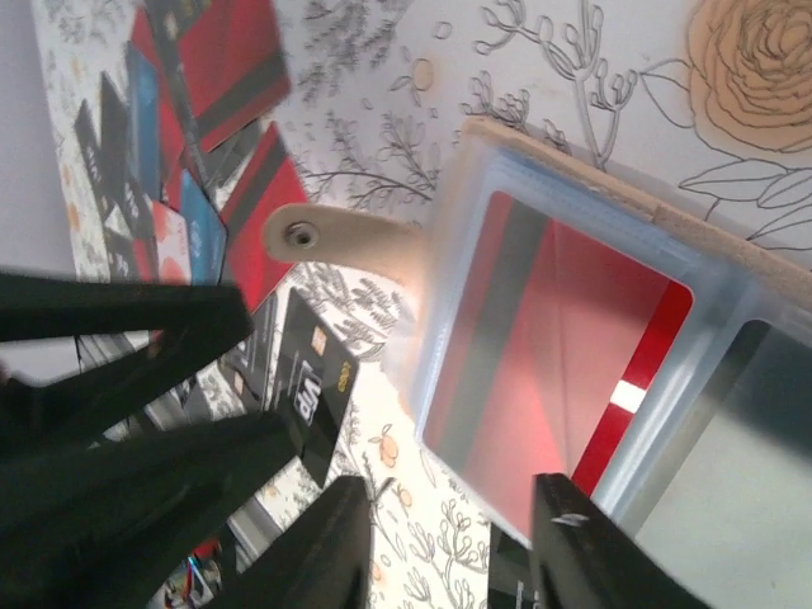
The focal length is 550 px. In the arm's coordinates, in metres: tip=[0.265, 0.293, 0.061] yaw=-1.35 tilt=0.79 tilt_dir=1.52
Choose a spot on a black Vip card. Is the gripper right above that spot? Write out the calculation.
Black Vip card: pixel (316, 362)
Going straight down, the gripper lands at: (599, 418)
Offset right in the picture ≈ -0.143 m
Offset up in the picture ≈ -0.024 m (measured in the arm's xy plane; from this camera angle, the point appears above the landing spot)
Picture right, in the arm's axes = (cos(yaw), sin(yaw)) = (cos(-1.35), sin(-1.35)) = (0.219, -0.976)
Picture up, in the arm's axes = (-sin(yaw), cos(yaw)) = (0.976, 0.219)
Move = offset right · picture right + offset up · picture up = -0.143 · (0.219, -0.976) + (-0.024) · (0.976, 0.219) = (-0.055, 0.134) m
Target = tip + move = (0.265, 0.293) + (-0.055, 0.134) = (0.210, 0.427) m
Distance to move = √((-0.055)² + 0.134²) = 0.145 m
Lined up (within 0.02 m)? 0.145 ≥ 0.02, so no
